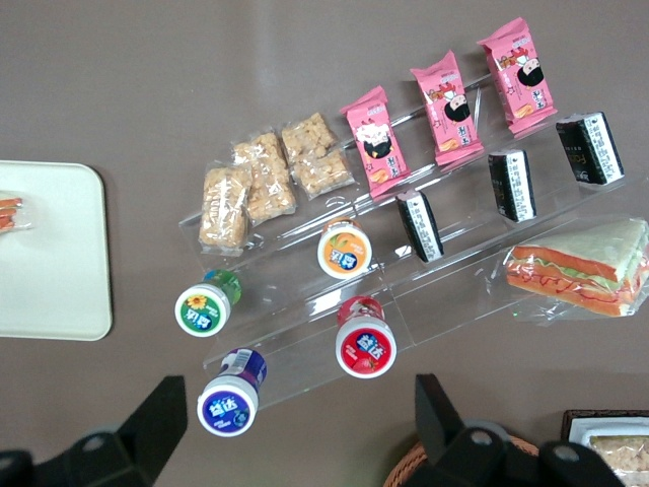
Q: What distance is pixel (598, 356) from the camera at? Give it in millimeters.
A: 593 mm
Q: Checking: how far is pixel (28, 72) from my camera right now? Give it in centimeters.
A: 53.3 cm
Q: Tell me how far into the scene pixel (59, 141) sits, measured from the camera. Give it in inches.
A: 21.7 in
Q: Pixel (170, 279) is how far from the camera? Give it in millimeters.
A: 586 mm
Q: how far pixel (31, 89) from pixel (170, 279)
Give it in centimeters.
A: 32.3 cm
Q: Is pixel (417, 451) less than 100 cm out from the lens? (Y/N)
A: Y
